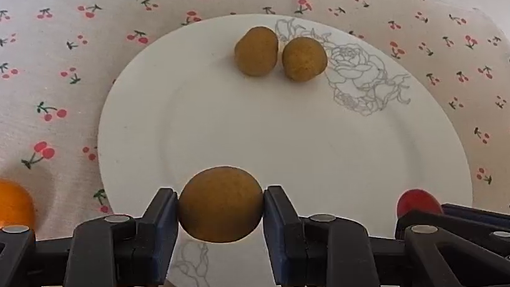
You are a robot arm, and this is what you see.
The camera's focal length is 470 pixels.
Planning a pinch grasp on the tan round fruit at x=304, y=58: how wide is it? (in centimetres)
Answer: 2.7 centimetres
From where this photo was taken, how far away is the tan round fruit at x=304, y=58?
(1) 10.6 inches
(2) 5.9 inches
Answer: (1)
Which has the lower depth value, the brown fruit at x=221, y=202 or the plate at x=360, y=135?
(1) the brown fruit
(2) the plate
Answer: (1)
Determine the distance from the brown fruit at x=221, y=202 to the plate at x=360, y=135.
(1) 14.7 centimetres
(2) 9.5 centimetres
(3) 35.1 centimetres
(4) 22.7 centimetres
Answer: (1)
